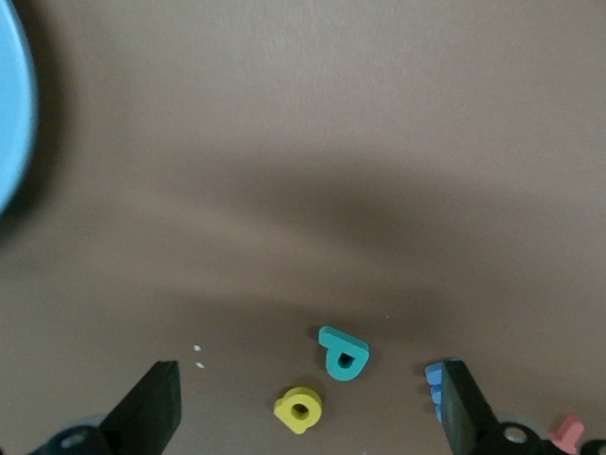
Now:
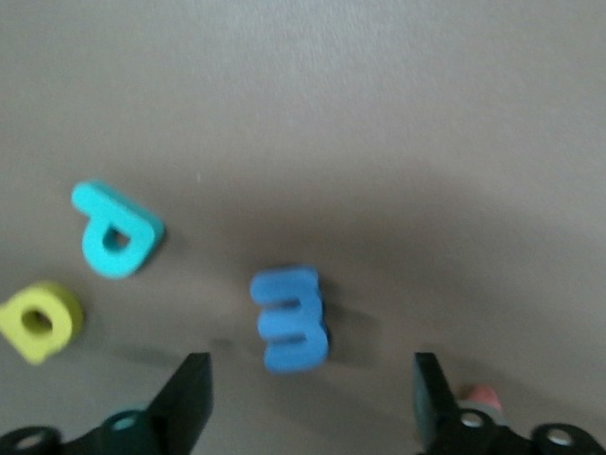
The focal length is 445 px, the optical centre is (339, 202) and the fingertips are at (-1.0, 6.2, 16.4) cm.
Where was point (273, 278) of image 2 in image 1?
[439, 367]
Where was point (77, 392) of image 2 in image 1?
[323, 447]
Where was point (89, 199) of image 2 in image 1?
[328, 340]
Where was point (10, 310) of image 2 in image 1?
[284, 406]
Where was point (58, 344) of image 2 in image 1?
[313, 421]
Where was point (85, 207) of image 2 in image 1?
[326, 344]
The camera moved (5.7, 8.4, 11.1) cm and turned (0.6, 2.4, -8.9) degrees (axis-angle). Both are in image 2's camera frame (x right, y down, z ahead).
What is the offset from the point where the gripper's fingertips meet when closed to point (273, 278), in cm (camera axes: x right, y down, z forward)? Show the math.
In image 1: (439, 367)
Lens distortion: small
With the camera's turn undone = (439, 367) rotated by (-0.6, -2.4, 8.9) degrees = (393, 383)
Shift in x = 393 - 273 = 120 px
Pixels from centre = 393 - 339 = 54 px
Depth = (focal length * move right - pixels from centre * move ahead) / shift = (445 * 5.7 - 54 * 11.1) / 120 = (2536.5 - 599.4) / 120 = 1937.1 / 120 = 16.1 cm
Right of the camera = (x - centre x) * depth / focal length = (273 - 339) * 16.1 / 445 = -2.4 cm
Down from the camera = (y - centre y) * depth / focal length = (278 - 202) * 16.1 / 445 = 2.7 cm
From the fingertips = (right, down, depth) - fingertips = (-2.4, 2.7, 16.1) - (-1.0, 6.2, 16.4) = (-1.4, -3.5, -0.3) cm
Between the fingers? no
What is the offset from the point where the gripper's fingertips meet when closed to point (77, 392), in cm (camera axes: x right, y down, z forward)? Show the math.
In image 1: (323, 447)
Lens distortion: small
With the camera's turn undone = (323, 447) rotated by (-0.6, -2.4, 8.9) degrees = (266, 447)
Shift in x = 266 - 77 = 189 px
Pixels from centre = 266 - 339 = -73 px
Depth = (focal length * move right - pixels from centre * move ahead) / shift = (445 * 5.7 - (-73) * 11.1) / 189 = (2536.5 - (-810.3)) / 189 = 3346.8 / 189 = 17.7 cm
Right of the camera: about -10.6 cm
Down from the camera: about 7.7 cm
From the fingertips = (right, down, depth) - fingertips = (-10.6, 7.7, 17.7) - (-1.0, 6.2, 16.4) = (-9.6, 1.5, 1.3) cm
Between the fingers? no
